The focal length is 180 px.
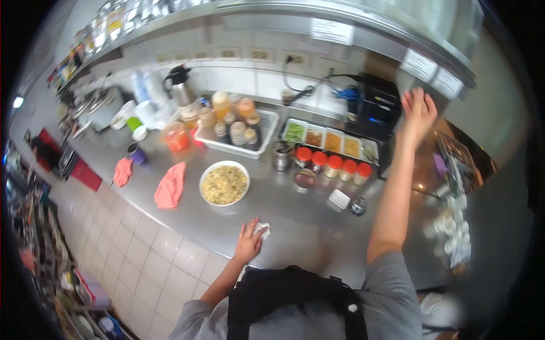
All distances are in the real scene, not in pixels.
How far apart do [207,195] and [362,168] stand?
0.66m

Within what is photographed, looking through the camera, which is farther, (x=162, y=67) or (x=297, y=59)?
(x=162, y=67)

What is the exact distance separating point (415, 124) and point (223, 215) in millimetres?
748

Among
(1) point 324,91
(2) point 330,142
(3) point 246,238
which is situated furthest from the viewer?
(2) point 330,142

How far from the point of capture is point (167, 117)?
2.850 ft

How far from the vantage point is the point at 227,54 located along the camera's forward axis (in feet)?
2.20

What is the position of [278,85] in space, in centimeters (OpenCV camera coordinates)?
(2.5, -37.5, 73.5)

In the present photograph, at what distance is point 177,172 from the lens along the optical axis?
0.76m

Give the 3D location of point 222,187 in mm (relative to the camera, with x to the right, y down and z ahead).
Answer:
(-192, 75, 647)

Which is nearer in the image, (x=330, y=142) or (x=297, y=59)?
(x=297, y=59)

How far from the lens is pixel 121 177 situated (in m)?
0.70

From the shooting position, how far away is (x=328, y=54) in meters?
0.54

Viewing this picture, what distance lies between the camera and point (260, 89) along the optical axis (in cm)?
78.5

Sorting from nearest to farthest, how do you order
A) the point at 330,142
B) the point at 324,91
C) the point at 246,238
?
the point at 246,238, the point at 324,91, the point at 330,142

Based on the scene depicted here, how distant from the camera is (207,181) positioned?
26.20 inches

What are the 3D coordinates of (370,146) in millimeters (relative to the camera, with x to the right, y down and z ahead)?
(494, -105, 779)

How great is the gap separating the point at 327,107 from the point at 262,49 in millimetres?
393

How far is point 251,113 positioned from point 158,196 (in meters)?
0.57

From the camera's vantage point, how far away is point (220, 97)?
0.74 m

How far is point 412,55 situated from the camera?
0.21 metres

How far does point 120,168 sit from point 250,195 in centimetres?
79.6

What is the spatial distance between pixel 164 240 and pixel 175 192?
115.5 cm

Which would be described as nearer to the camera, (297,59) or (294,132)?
(297,59)
